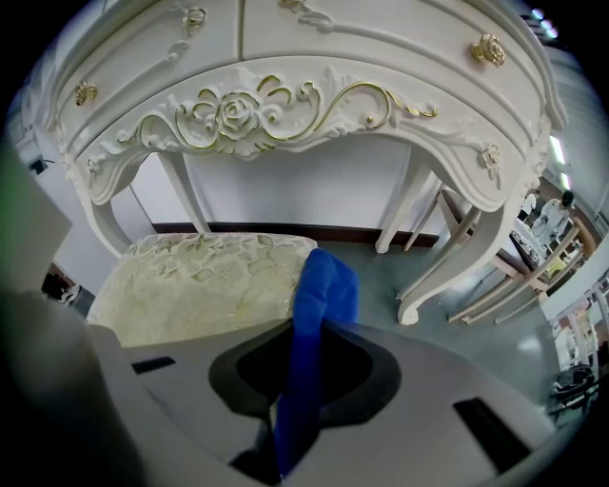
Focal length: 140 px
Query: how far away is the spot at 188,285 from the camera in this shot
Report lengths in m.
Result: Approximately 0.118 metres.
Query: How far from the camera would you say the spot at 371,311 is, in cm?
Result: About 54.3 centimetres from the camera.
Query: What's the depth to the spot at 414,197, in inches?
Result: It's 18.3 inches away.
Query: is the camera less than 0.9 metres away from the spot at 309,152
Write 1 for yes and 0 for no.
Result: 1
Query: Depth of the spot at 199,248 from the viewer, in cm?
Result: It's about 15.4 centimetres away.
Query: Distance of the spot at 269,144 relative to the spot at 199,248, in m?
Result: ~0.144 metres
